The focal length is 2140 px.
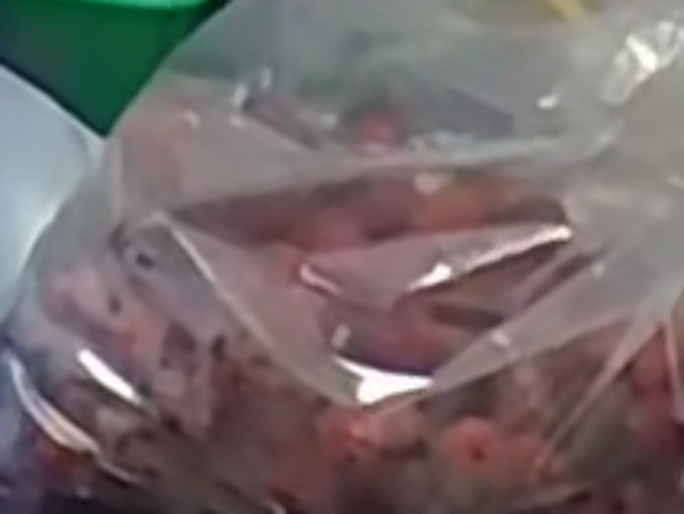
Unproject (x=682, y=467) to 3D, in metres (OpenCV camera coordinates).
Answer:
(0.099, 0.061, 0.622)

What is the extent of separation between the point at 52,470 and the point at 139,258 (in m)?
0.065

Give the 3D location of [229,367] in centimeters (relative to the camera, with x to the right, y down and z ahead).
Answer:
(-3.0, 3.0, 57.7)

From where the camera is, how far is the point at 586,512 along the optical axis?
0.611 metres

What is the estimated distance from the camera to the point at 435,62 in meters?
0.675

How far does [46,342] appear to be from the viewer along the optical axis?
2.032ft

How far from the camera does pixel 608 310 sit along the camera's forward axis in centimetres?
60.9

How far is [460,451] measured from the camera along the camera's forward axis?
23.21 inches

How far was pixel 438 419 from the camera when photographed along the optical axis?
58.4 cm

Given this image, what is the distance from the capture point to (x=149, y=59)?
0.743 metres

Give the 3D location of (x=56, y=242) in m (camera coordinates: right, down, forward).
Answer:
(-0.086, -0.004, 0.648)

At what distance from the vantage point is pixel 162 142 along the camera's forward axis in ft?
2.145

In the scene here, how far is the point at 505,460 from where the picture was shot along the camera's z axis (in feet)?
1.943
